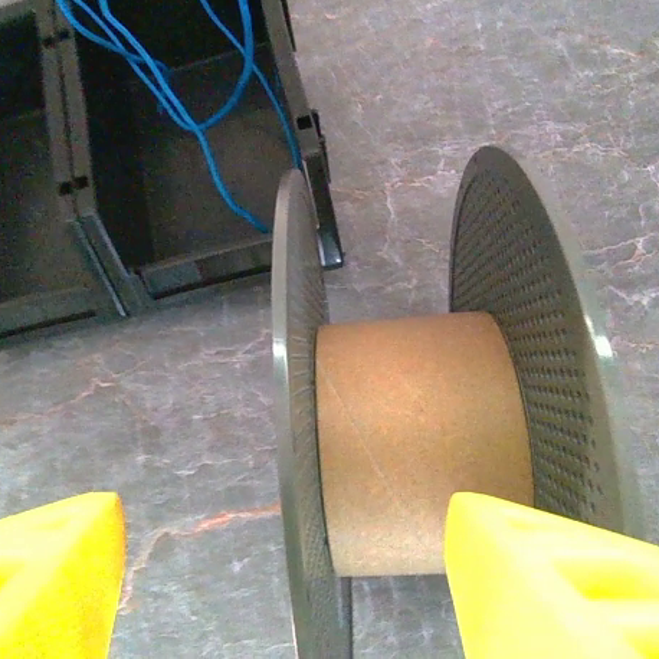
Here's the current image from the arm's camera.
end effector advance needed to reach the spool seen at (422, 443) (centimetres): 5.4
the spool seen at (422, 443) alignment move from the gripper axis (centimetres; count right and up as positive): 3.8, -2.9
